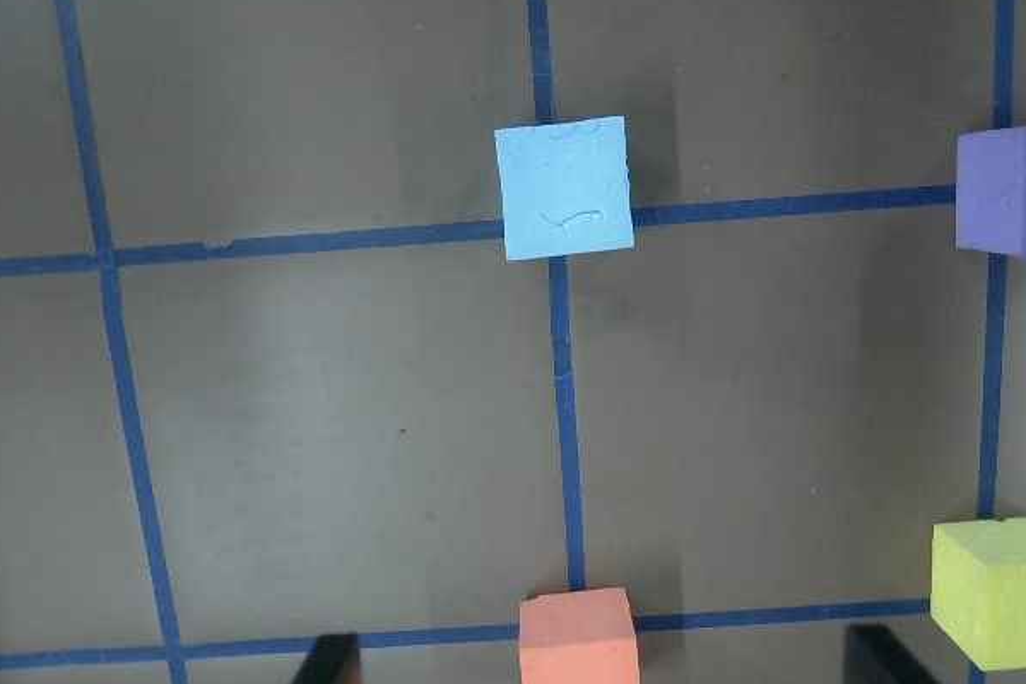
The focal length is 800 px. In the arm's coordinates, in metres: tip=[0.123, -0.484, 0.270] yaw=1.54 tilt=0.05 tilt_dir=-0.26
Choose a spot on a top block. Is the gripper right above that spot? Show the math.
Top block: pixel (1020, 173)
Spot straight below the gripper: (566, 385)
Gap right in the picture ≈ 0.205 m
Gap up in the picture ≈ 0.105 m
Picture right, in the arm's axes = (cos(yaw), sin(yaw)) = (cos(1.54), sin(1.54)) = (0.031, 1.000)
Picture up, in the arm's axes = (-sin(yaw), cos(yaw)) = (-1.000, 0.031)
Move = gap right · picture right + gap up · picture up = 0.205 · (0.031, 1.000) + 0.105 · (-1.000, 0.031) = (-0.099, 0.208) m
New position = tip + move = (0.123, -0.484) + (-0.099, 0.208) = (0.024, -0.276) m
Distance to move = √((-0.099)² + 0.208²) = 0.230 m
Lined up (within 0.02 m)? 0.230 ≥ 0.02, so no
